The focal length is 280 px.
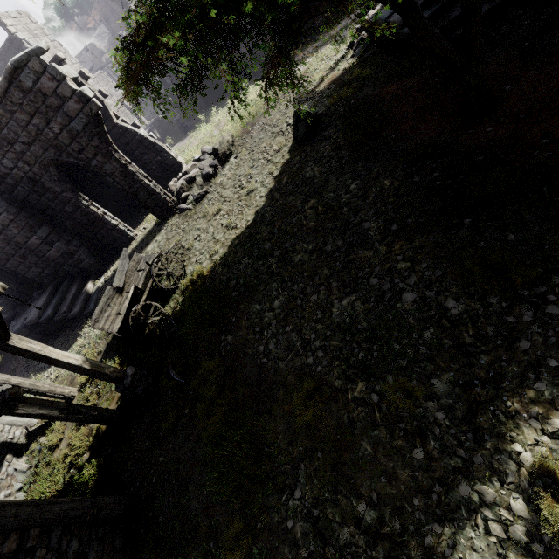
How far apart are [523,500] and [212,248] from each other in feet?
30.8

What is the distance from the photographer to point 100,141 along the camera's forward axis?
1091cm

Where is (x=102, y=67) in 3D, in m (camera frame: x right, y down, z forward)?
(-30.53, -36.56, 48.25)

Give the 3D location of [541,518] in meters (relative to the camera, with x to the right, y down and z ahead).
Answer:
(2.82, 2.56, 3.00)

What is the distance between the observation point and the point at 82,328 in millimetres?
12273

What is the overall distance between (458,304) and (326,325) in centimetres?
246

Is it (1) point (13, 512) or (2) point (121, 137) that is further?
(2) point (121, 137)

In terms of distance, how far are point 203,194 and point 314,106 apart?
19.8 feet

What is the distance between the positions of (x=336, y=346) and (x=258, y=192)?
6.92 m

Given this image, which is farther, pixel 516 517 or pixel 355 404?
pixel 355 404

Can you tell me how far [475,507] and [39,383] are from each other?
12.0 m

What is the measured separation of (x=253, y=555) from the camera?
4574 mm

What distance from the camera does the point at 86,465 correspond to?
7.58 m

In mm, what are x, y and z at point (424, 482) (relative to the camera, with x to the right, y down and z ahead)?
(1989, 2794, 3846)

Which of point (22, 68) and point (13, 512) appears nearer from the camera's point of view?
point (13, 512)

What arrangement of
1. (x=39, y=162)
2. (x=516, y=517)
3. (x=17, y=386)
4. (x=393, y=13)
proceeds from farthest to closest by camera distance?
(x=39, y=162), (x=393, y=13), (x=17, y=386), (x=516, y=517)

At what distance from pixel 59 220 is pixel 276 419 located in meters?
13.9

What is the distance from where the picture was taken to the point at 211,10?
3658 millimetres

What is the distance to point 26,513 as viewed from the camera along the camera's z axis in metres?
5.05

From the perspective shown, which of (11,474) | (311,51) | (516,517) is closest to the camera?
(516,517)

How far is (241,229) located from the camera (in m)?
9.77

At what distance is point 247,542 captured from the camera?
4.72m

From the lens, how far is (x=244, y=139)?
14.1 metres
